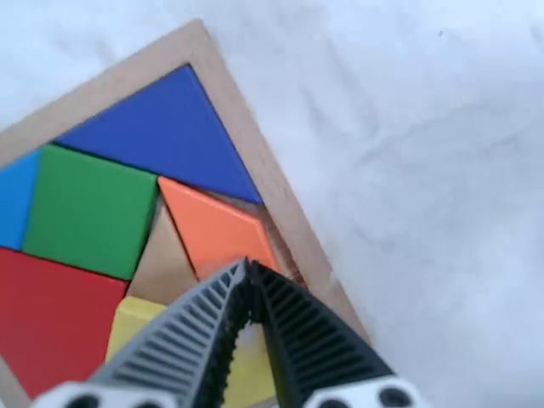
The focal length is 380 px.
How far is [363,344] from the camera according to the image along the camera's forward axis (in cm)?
8.9

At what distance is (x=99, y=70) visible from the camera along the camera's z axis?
12.2 centimetres

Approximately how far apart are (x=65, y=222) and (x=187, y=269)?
0.041 metres

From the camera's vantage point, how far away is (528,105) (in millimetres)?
124

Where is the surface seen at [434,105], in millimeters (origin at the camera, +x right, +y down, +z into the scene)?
(52, -32, 124)

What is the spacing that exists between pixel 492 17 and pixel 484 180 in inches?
2.03

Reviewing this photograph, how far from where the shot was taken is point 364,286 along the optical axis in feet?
0.430

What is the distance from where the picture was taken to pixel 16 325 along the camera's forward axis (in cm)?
12.7

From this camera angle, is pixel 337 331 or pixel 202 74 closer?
pixel 337 331

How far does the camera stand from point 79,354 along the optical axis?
12.8cm

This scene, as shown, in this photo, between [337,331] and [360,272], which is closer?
[337,331]

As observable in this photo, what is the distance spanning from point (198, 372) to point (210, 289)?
0.091 ft

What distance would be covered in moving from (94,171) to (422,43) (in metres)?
0.110

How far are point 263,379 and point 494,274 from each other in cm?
8.6

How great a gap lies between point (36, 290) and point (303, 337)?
9.0 cm

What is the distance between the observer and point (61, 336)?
12.7 centimetres

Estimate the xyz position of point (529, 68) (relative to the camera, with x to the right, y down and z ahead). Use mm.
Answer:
(82, -44, 123)

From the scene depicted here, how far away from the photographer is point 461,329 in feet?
0.437

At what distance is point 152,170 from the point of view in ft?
0.394

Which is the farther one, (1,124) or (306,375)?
(1,124)

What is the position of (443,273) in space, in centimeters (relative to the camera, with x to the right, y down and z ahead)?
(5.8, 2.3, 13.1)
